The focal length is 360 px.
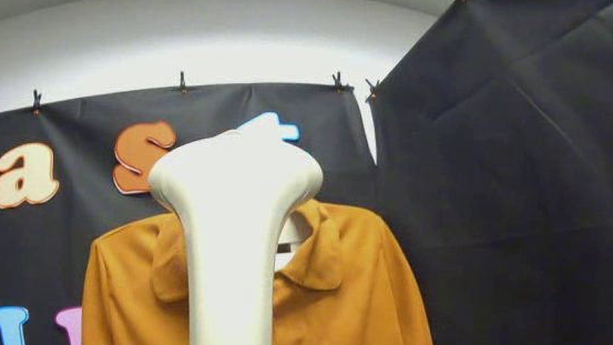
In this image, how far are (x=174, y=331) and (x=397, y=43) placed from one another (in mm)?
1752

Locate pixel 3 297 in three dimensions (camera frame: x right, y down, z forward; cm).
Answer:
(-80.3, 33.7, 66.3)

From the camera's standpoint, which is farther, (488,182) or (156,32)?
(156,32)

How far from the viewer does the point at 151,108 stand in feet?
3.54

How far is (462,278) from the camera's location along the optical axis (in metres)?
0.80

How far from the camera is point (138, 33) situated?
4.127ft

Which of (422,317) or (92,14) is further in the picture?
(92,14)

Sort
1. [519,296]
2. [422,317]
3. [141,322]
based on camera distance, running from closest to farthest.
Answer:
[141,322]
[422,317]
[519,296]

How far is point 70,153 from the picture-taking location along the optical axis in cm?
92.9

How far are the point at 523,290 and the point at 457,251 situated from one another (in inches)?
9.46

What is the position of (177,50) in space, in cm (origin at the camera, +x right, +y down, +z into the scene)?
(-44.8, -55.9, 126.1)

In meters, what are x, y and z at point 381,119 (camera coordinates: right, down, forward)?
(0.271, -0.226, 1.276)

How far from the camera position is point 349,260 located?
0.43 meters

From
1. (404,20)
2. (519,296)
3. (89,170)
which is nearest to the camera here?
(519,296)

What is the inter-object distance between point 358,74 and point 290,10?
0.51m

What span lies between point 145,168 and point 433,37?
0.96 meters

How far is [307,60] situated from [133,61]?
0.66 metres

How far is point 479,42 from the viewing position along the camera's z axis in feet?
2.62

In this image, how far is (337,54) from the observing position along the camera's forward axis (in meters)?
1.48

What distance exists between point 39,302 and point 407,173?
1.15 m

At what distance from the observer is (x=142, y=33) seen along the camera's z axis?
1.26 m

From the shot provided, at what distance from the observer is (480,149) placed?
0.82 m

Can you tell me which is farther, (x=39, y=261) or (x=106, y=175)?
(x=106, y=175)
